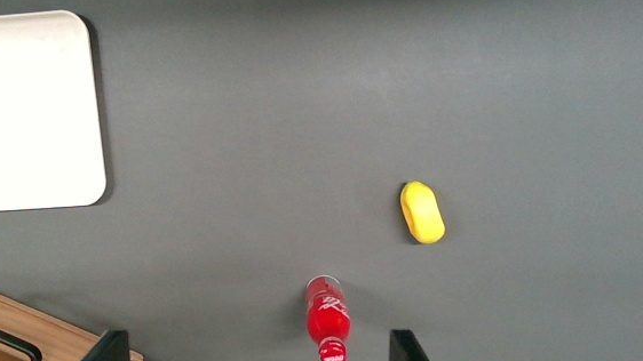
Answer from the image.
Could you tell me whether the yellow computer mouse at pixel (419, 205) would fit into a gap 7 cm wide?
yes
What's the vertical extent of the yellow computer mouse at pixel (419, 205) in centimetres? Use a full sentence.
As it sits, the yellow computer mouse at pixel (419, 205) is 4.4 cm tall.
